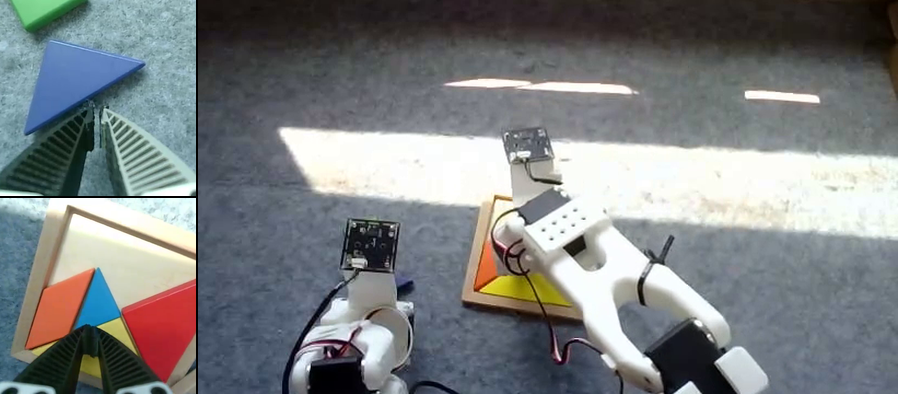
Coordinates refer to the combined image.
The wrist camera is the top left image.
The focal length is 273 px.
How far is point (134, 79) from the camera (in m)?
0.134
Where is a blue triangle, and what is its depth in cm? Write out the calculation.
Pixel: (75, 77)
Opposite edges: (50, 40), (85, 100)
Apparent span = √((85 − 50)² + (100 − 40)²) = 69 px
Actual span ≈ 3.3 cm
Depth = focal length × actual span ÷ apparent span = 273 × 3.3 ÷ 69 = 13.1 cm
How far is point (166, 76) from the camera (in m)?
0.133
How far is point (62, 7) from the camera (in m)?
0.133
